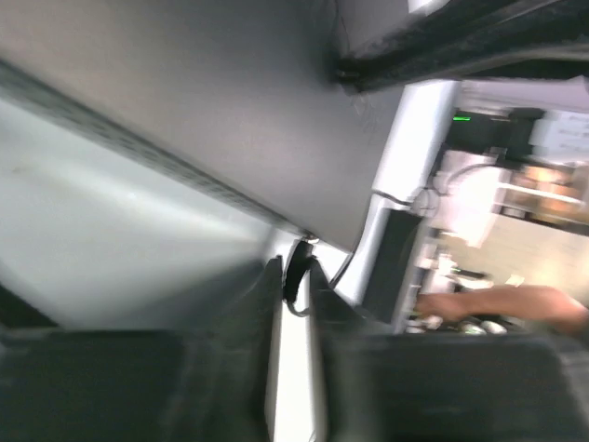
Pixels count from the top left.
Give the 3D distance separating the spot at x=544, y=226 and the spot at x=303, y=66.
From the spot at x=544, y=226 to the spot at x=303, y=66 it is 3.667 m.
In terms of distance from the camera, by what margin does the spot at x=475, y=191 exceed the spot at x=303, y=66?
Along the viewing axis, the spot at x=475, y=191 lies beyond the spot at x=303, y=66 by 0.722 m.
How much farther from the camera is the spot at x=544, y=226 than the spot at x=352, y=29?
The additional distance from the camera to the spot at x=544, y=226, beyond the spot at x=352, y=29, is 2.957 m.
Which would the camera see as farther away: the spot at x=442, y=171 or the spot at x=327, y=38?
Between the spot at x=442, y=171 and the spot at x=327, y=38, the object deeper in the scene is the spot at x=442, y=171.
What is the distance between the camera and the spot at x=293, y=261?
In this image, the depth of the spot at x=293, y=261 is roughly 0.145 m.
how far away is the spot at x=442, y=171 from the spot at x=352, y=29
The distance separating the spot at x=352, y=29 and the spot at x=442, y=171 is roughly 0.515 m.
